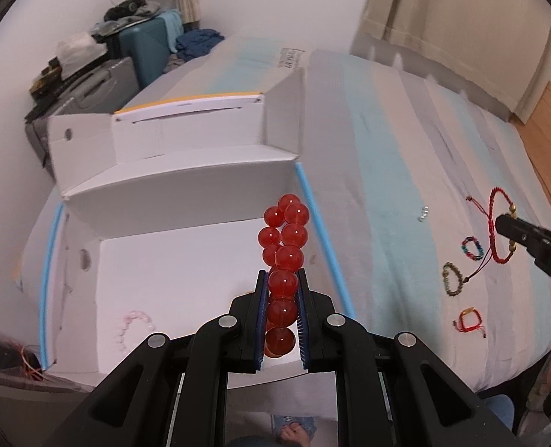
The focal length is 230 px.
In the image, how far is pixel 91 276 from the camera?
0.871 ft

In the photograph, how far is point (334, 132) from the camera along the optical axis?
1.751 ft

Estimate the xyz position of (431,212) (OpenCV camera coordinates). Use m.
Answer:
(0.334, -0.023, 0.411)

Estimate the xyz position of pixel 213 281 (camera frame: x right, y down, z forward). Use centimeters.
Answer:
(-8.6, 8.1, 30.5)

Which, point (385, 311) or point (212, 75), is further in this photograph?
point (212, 75)

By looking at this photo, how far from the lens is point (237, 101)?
430 mm

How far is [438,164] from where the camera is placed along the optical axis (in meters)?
0.52

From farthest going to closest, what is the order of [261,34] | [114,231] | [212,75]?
[261,34], [212,75], [114,231]

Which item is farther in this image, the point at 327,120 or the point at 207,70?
the point at 207,70

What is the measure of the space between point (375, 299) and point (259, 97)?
44.3 cm

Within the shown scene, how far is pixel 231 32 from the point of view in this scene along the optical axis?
88.3 centimetres

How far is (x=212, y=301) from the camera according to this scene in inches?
11.44

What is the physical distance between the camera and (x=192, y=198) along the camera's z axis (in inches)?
11.60

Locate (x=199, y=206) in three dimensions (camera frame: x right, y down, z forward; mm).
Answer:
(-106, -24, 311)

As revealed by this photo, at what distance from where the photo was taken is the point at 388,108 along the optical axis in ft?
2.19

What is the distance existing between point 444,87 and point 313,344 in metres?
1.52

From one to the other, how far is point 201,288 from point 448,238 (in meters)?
0.47

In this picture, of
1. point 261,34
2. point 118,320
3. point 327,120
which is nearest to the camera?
point 118,320

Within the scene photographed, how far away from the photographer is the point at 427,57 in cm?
71.6

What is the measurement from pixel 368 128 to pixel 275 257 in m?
0.60

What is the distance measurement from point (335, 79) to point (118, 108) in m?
0.83

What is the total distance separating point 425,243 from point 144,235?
0.49m
